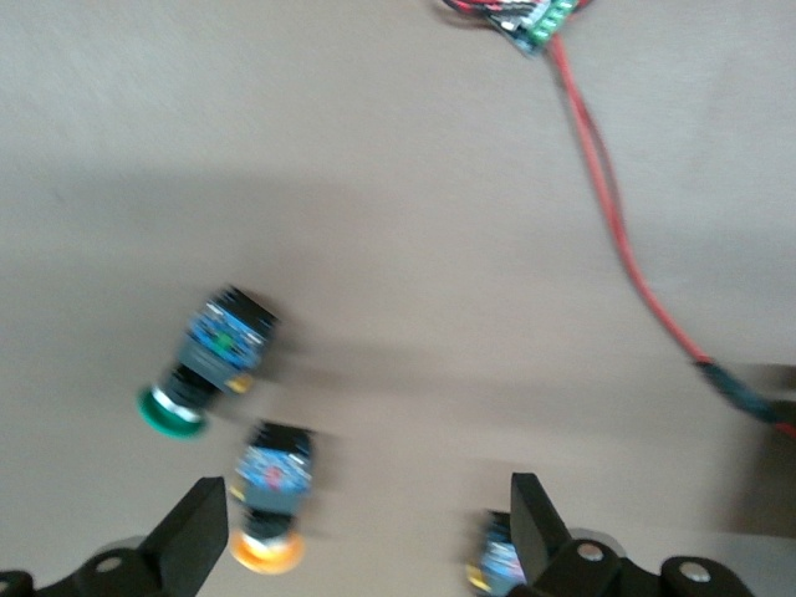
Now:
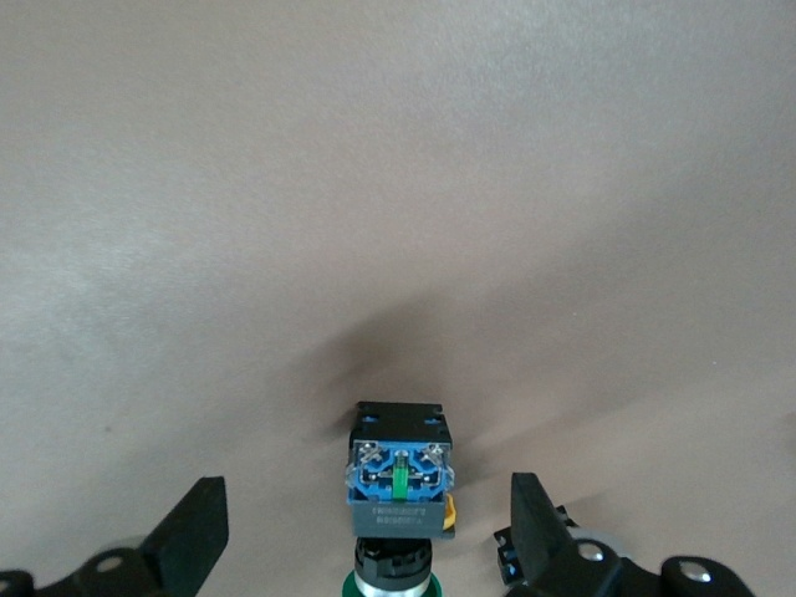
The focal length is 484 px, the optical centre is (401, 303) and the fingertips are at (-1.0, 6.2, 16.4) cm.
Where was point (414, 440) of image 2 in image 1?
[247, 325]
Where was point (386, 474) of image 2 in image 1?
[216, 333]
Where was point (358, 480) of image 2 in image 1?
[196, 325]
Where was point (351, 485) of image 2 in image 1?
[191, 326]
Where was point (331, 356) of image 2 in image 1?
[233, 249]
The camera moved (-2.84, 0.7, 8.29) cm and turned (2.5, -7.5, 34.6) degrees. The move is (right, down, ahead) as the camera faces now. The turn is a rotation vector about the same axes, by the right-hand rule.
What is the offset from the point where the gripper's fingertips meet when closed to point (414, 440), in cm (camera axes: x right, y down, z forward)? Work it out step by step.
Same point in image 1: (247, 325)
Lens distortion: small
With the camera's turn undone = (247, 325) rotated by (-2.5, 7.5, -34.6) degrees = (354, 408)
Disparity in x = 354 - 414 = -60 px
Pixels from centre = 354 - 401 = -47 px
Depth = (focal length · move right - pixels from centre · move ahead) / disparity = (484 · (-2.84) - (-47) · 8.29) / (-60) = (-1374.56 - (-389.63)) / (-60) = -984.93 / (-60) = 16.4 cm
Right of the camera = (x - centre x) · depth / focal length = (414 - 401) · 16.4 / 484 = 0.4 cm
Down from the camera = (y - centre y) · depth / focal length = (440 - 303) · 16.4 / 484 = 4.6 cm
Offset = (right, down, depth) - fingertips = (0.4, 4.6, 16.4) - (-1.0, 6.2, 16.4) = (1.4, -1.6, 0.0) cm
Between the fingers? maybe
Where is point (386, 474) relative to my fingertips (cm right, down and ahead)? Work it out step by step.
Same point in image 1: (216, 333)
Lens distortion: small
With the camera's turn undone = (216, 333) rotated by (-2.5, 7.5, -34.6) degrees = (335, 431)
Disparity in x = 335 - 386 = -51 px
Pixels from centre = 335 - 401 = -66 px
Depth = (focal length · move right - pixels from centre · move ahead) / disparity = (484 · (-2.84) - (-66) · 8.29) / (-51) = (-1374.56 - (-547.14)) / (-51) = -827.42 / (-51) = 16.2 cm
Right of the camera = (x - centre x) · depth / focal length = (386 - 401) · 16.2 / 484 = -0.5 cm
Down from the camera = (y - centre y) · depth / focal length = (474 - 303) · 16.2 / 484 = 5.7 cm
Offset = (right, down, depth) - fingertips = (-0.5, 5.7, 16.2) - (-1.0, 6.2, 16.4) = (0.5, -0.5, -0.2) cm
Between the fingers? yes
